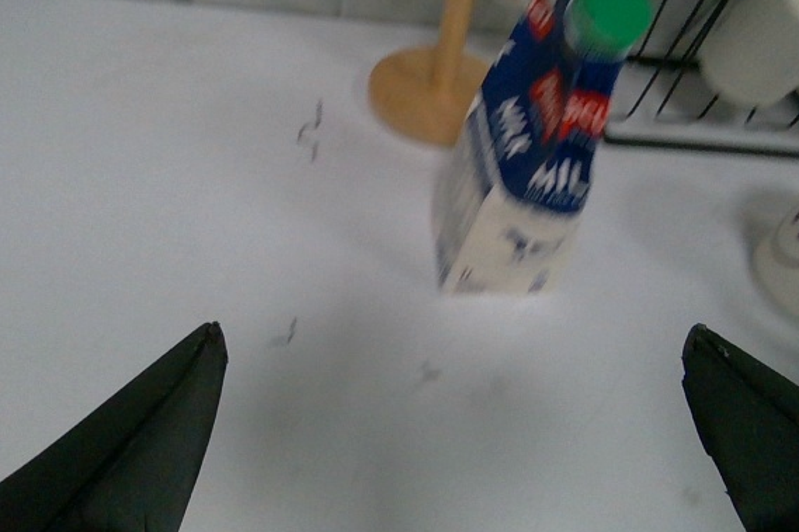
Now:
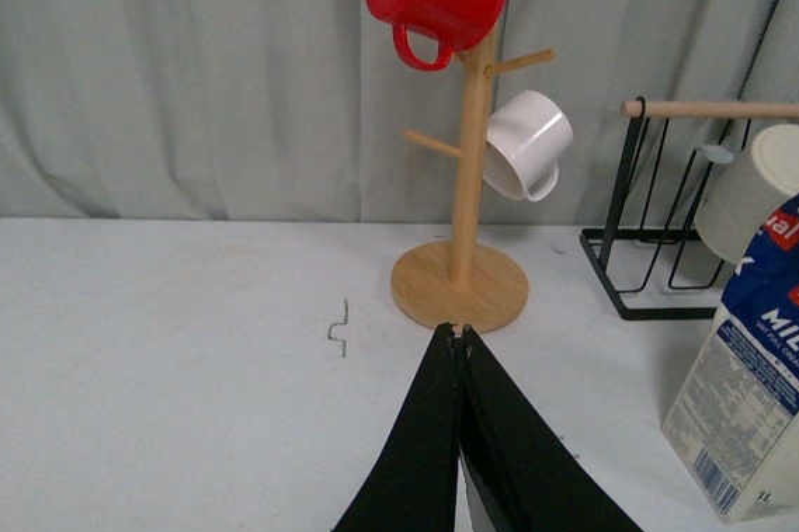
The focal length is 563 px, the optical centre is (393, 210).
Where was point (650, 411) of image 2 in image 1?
[614, 237]
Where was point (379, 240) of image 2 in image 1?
[359, 40]
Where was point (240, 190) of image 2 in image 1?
out of view
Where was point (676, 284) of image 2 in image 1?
[664, 114]
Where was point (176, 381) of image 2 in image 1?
[137, 172]
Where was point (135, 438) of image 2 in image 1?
[96, 226]
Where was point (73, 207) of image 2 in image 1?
out of view
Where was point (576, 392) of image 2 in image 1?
hidden
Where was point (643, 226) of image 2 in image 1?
[644, 49]
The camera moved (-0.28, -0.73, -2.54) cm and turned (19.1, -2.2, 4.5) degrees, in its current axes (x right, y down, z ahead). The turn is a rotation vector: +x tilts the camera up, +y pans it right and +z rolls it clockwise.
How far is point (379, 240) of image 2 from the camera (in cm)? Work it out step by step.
Match in image 1: (359, 40)
Lens distortion: small
Corrected for the turn = (359, 40) rotated by (-19.1, 2.2, -4.5) degrees = (376, 235)
Disparity in y = 235 − 240 = -5 px, too small to triangulate
Estimated depth ≈ 59.8 cm
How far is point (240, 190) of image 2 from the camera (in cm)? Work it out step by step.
Match in image 1: out of view, so can't triangulate
Estimated depth ≈ 58.9 cm
